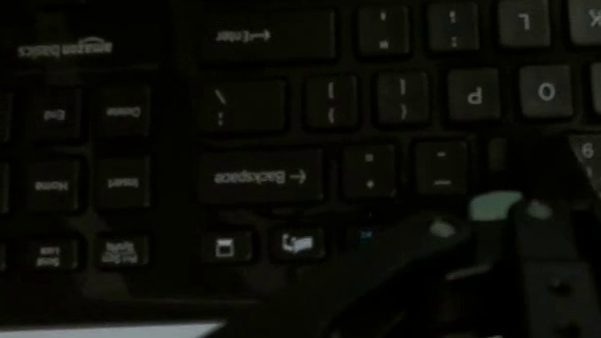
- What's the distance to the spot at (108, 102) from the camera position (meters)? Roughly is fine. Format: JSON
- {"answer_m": 0.20}
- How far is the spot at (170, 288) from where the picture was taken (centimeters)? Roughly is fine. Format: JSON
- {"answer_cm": 19}
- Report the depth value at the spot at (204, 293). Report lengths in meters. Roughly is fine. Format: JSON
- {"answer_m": 0.19}
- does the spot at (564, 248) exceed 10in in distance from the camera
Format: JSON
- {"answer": false}
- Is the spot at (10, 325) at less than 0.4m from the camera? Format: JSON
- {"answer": true}
